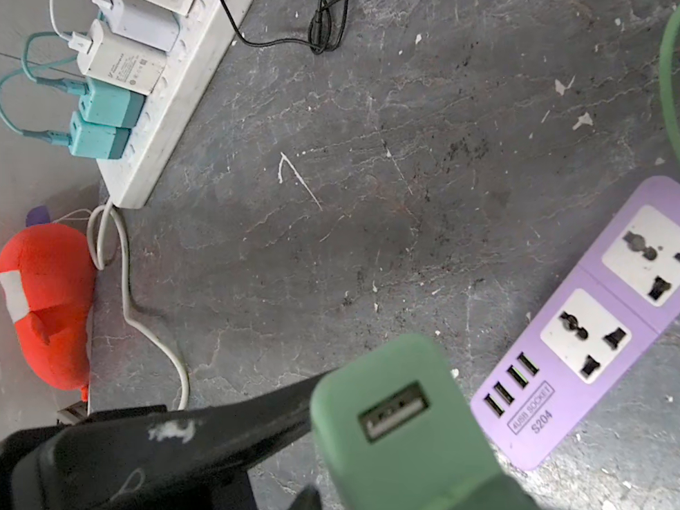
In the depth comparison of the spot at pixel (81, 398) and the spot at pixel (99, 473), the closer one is the spot at pixel (99, 473).
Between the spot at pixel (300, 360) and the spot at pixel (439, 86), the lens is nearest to the spot at pixel (439, 86).
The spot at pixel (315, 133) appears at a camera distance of 39.1 cm.
